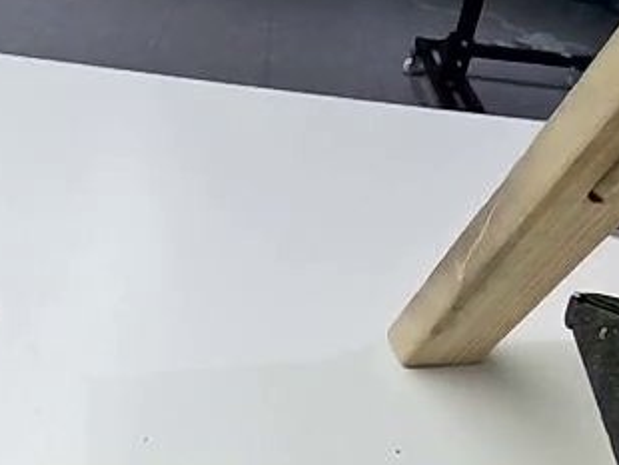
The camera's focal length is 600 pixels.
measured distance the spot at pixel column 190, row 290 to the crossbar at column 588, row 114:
166 millimeters
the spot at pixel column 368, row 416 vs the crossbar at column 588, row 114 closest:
the crossbar at column 588, row 114
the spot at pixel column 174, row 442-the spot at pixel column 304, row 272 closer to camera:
the spot at pixel column 174, row 442
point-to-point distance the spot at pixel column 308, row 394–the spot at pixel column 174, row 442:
51 millimeters
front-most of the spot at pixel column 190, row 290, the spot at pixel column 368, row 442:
the spot at pixel column 368, row 442
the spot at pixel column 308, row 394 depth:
221 millimeters
